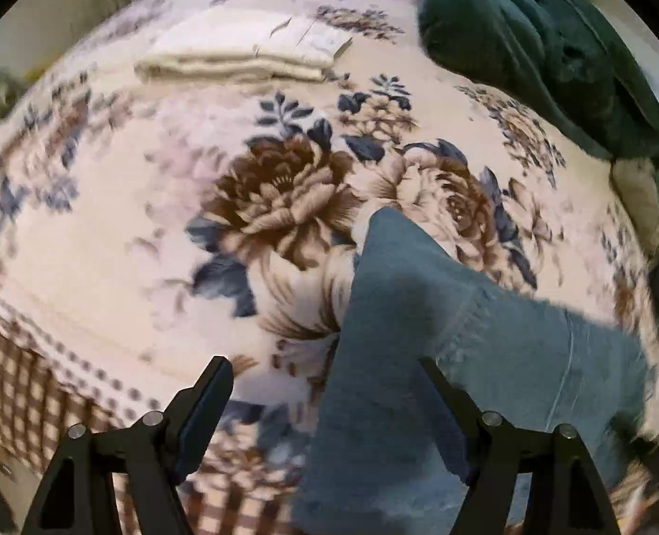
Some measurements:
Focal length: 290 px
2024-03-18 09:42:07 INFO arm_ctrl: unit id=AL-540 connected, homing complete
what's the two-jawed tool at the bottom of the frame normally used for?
Gripping and picking up objects
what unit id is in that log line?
AL-540
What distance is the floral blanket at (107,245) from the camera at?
0.207 m
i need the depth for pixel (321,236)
0.240 m
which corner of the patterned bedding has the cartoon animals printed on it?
The bedding is printed with flowers, not cartoon animals.
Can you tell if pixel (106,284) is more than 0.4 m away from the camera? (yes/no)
no
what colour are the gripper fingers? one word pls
Black
